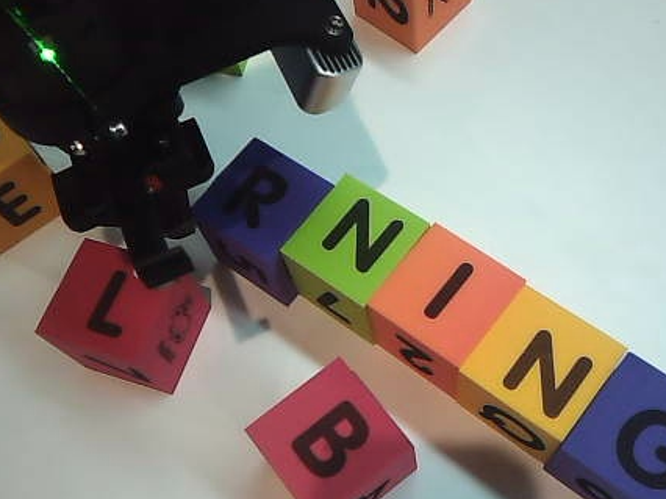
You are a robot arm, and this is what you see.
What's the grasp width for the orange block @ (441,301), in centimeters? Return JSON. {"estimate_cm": 4.9}
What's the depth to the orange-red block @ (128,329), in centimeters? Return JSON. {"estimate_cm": 31.8}
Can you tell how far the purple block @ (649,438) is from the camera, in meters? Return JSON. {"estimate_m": 0.281}
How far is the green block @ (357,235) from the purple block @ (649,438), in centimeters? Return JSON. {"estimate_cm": 15.0}
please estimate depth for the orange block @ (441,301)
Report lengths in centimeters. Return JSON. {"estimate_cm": 30.9}
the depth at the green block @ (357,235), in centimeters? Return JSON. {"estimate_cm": 32.4}
